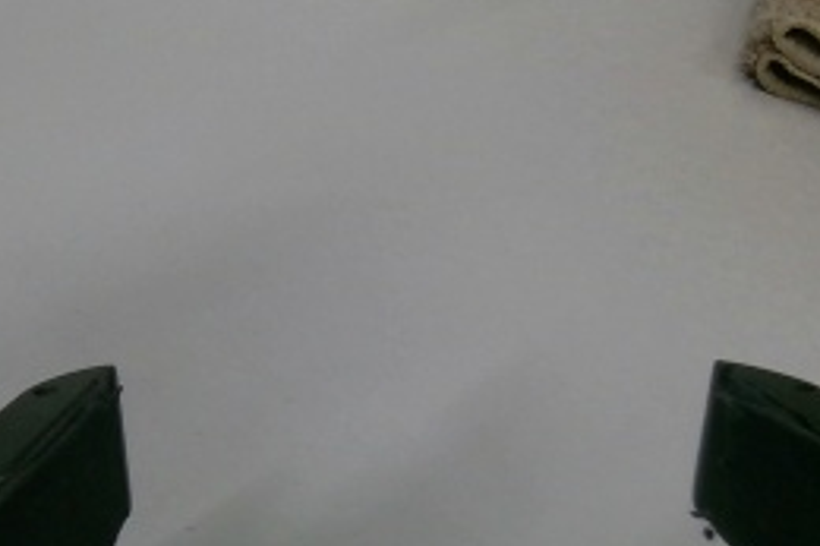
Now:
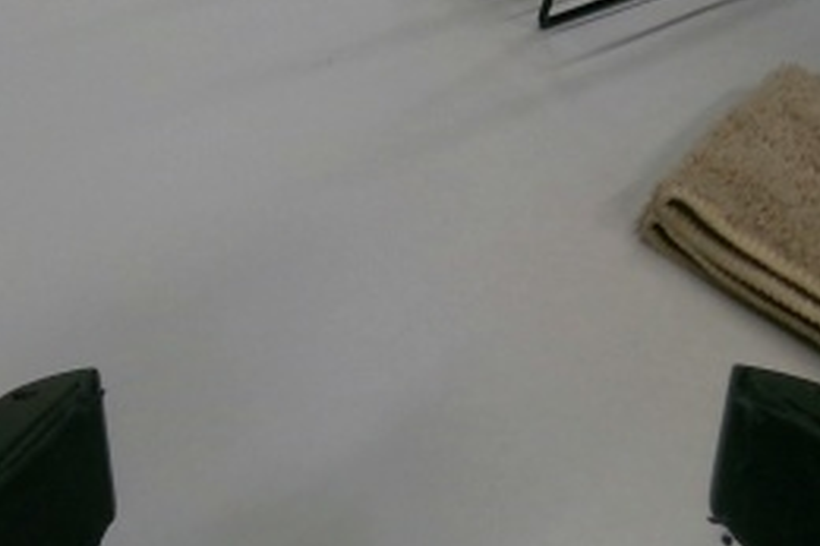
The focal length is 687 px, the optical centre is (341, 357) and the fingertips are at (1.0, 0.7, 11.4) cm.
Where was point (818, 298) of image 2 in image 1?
out of view
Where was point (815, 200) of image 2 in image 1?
out of view
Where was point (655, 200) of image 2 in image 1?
[768, 33]
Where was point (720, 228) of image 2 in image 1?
out of view
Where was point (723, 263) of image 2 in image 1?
out of view
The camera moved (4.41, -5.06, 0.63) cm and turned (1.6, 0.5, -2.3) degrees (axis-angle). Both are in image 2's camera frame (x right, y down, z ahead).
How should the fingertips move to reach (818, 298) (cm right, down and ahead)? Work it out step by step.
In image 1: out of view, so can't triangulate
Depth ≈ 20.3 cm
Right of the camera = (x - centre x) · depth / focal length = (818 - 341) · 20.3 / 687 = 14.1 cm
Down from the camera = (y - centre y) · depth / focal length = (298 - 357) · 20.3 / 687 = -1.7 cm
Offset = (right, down, depth) - fingertips = (14.1, -1.7, 20.3) - (1.0, 0.7, 11.4) = (13.1, -2.4, 8.9) cm
Would closing now pinch that exact spot? no
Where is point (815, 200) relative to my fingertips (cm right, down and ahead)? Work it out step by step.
In image 1: out of view, so can't triangulate
Depth ≈ 22.4 cm
Right of the camera ≈ 15.6 cm
Down from the camera ≈ -5.2 cm
Offset = (right, down, depth) - fingertips = (15.6, -5.2, 22.4) - (1.0, 0.7, 11.4) = (14.6, -5.9, 11.0) cm
Would closing now pinch that exact spot? no
